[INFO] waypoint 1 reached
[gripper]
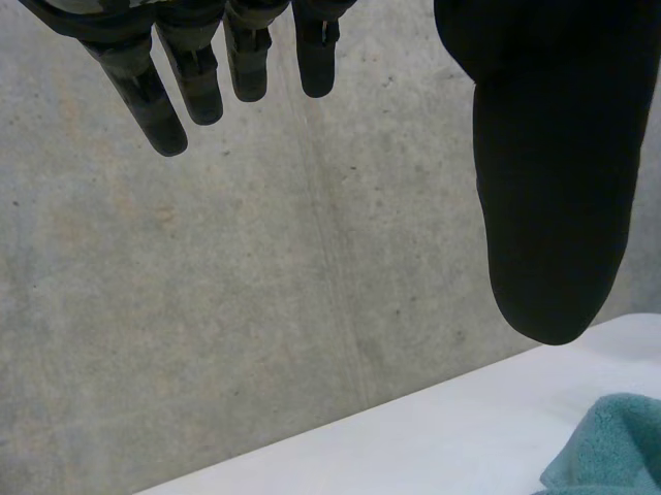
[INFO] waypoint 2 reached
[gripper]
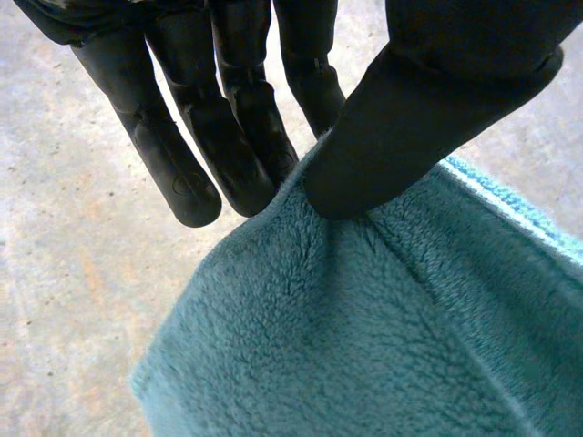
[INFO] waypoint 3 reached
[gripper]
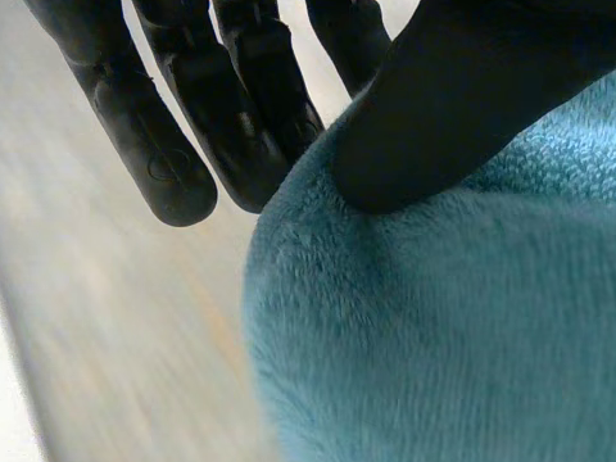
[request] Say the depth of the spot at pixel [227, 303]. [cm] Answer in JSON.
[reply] {"estimate_cm": 56.5}
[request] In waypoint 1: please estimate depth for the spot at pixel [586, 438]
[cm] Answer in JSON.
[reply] {"estimate_cm": 32.8}
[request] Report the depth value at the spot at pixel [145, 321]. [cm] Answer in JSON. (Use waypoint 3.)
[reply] {"estimate_cm": 57.1}
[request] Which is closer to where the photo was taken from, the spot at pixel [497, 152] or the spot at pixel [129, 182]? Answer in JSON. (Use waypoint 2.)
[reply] {"estimate": "spot at pixel [129, 182]"}
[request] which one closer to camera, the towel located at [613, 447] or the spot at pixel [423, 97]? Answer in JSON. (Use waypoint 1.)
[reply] {"estimate": "towel located at [613, 447]"}
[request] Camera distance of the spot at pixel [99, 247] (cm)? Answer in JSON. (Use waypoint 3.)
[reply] {"estimate_cm": 60.9}
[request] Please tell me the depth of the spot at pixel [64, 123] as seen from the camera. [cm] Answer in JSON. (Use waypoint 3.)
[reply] {"estimate_cm": 68.7}
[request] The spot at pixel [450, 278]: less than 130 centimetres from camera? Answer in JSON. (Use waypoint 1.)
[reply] {"estimate": true}
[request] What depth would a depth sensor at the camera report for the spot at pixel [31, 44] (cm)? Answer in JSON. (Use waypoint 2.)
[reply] {"estimate_cm": 71.7}
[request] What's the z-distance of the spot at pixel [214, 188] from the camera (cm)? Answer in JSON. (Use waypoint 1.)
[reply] {"estimate_cm": 65.7}
